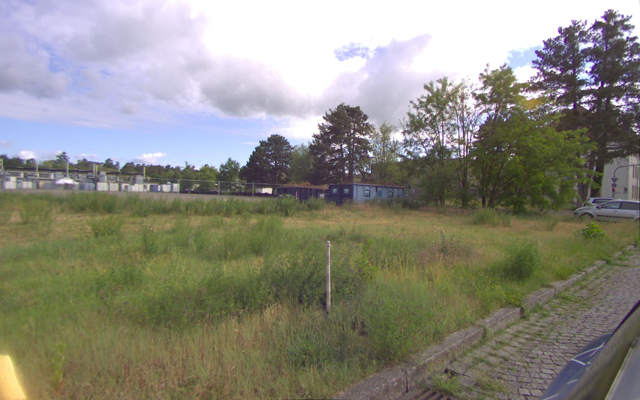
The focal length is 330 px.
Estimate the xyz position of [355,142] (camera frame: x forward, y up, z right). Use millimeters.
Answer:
(64756, 10188, 7821)

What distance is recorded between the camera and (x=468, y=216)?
19146 millimetres

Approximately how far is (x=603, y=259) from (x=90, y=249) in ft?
37.5

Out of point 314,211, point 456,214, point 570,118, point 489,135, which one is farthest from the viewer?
point 570,118

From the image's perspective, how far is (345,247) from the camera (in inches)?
326

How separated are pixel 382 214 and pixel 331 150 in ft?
146

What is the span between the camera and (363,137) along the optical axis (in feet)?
224

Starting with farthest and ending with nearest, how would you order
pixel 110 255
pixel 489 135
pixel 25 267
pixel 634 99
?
pixel 634 99 → pixel 489 135 → pixel 110 255 → pixel 25 267

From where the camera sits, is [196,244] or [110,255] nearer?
[110,255]

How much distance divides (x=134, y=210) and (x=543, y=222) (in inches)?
777

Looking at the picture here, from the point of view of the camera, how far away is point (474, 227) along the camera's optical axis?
46.8ft

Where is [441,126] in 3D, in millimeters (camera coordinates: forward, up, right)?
(26515, 5352, 10065)

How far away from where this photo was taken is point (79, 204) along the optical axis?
14.3m

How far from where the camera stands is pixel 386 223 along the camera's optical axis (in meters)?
15.4

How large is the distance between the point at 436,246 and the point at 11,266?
7646mm

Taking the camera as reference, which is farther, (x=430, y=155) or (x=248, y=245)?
(x=430, y=155)

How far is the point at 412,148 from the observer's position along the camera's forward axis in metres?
29.0

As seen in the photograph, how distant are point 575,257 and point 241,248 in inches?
288

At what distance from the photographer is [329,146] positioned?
206 ft

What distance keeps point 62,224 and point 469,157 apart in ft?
70.9

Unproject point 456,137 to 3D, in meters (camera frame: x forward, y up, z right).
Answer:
(26.07, 4.45, 11.10)

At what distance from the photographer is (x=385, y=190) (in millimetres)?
25944

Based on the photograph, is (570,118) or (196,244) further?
(570,118)
